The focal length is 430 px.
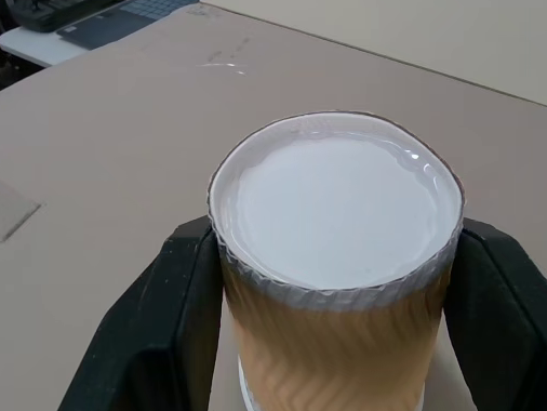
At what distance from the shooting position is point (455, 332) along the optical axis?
3.43 inches

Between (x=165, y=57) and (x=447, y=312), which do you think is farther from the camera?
(x=165, y=57)

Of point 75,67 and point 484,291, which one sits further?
point 75,67

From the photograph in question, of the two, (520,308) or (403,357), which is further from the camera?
(403,357)

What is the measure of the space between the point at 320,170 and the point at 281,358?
4.1 cm

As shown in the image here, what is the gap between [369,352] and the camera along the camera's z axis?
0.081 metres

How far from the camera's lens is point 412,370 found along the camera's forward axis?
92 mm

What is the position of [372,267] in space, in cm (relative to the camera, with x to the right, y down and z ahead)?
(1.8, 1.1, 7.6)

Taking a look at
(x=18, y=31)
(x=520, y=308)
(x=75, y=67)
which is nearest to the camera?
(x=520, y=308)

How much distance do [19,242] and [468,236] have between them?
194mm

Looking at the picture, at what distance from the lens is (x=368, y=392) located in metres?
0.088

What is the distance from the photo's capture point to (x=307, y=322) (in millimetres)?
78

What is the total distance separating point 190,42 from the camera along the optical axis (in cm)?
33.9

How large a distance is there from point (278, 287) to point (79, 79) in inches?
11.28

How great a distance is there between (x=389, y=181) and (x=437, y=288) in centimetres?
2.5

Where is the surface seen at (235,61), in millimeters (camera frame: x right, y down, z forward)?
(-28, -106, 315)

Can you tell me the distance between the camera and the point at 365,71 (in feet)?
0.961

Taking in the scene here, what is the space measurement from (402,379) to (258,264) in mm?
42

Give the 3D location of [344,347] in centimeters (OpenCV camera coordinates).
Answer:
(1.3, 2.7, 8.0)

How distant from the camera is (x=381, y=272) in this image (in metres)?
0.075

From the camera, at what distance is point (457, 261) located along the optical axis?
0.089 m

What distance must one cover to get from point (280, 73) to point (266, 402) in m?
0.239

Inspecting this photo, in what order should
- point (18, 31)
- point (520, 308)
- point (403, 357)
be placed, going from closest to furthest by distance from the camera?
point (520, 308) < point (403, 357) < point (18, 31)
